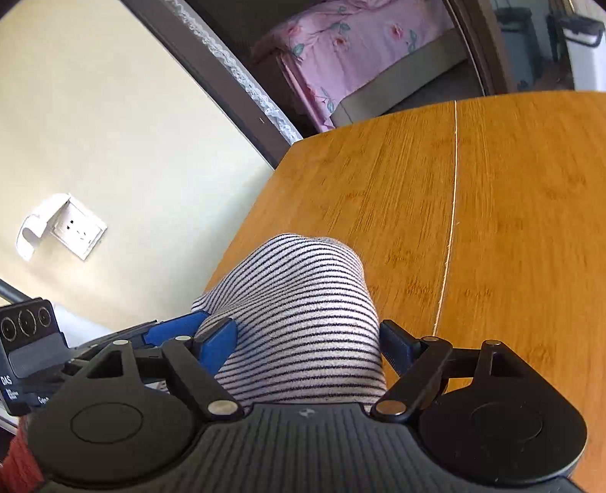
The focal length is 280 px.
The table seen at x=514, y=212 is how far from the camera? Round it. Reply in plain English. In this image, the depth of the table seen at x=514, y=212 is roughly 6 inches.
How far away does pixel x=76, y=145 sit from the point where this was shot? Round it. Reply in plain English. Seen from the camera, pixel x=76, y=145 lies at a depth of 14 inches.
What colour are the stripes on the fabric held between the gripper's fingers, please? Black and white
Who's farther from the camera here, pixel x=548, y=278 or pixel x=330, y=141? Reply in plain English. Of pixel x=548, y=278 and pixel x=330, y=141, the one farther from the camera is pixel x=330, y=141.
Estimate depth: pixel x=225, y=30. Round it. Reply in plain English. From the viewpoint of this photo, pixel x=225, y=30 is 81 inches away.
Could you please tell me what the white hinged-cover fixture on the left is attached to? The wall
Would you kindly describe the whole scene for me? A black gripper is holding a bundle of striped fabric beside a wooden surface with a pale line running across it. A pale wall with a white electrical outlet is on the left. In the background, framed by a dark border, there is a bed with a pink floral cover.
